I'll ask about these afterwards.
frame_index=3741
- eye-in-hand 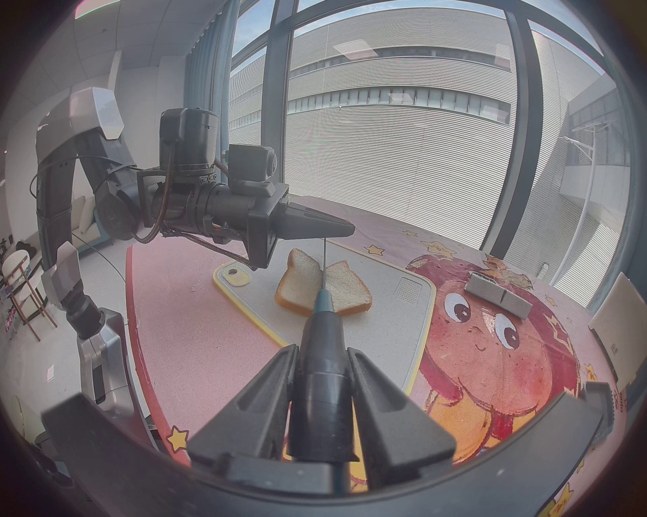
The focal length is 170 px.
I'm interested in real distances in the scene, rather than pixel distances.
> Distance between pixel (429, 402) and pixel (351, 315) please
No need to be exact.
107mm
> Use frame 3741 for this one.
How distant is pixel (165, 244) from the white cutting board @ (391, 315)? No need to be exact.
409mm
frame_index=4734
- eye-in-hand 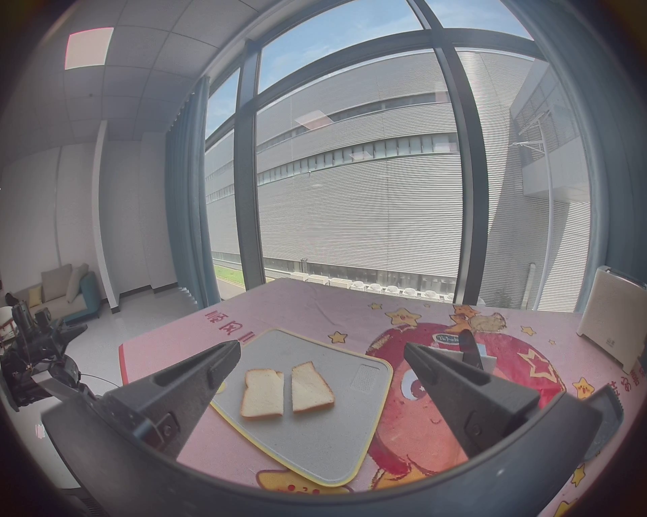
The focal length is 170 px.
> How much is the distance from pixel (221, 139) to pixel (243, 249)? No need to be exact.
1245mm
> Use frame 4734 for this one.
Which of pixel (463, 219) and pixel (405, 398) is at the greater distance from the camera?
pixel (463, 219)
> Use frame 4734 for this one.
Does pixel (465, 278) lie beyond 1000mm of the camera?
no
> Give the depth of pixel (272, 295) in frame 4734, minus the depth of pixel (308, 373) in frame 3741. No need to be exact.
474mm
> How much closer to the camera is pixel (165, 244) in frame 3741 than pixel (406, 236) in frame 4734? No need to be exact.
548mm
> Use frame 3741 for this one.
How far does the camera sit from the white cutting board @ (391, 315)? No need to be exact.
178mm
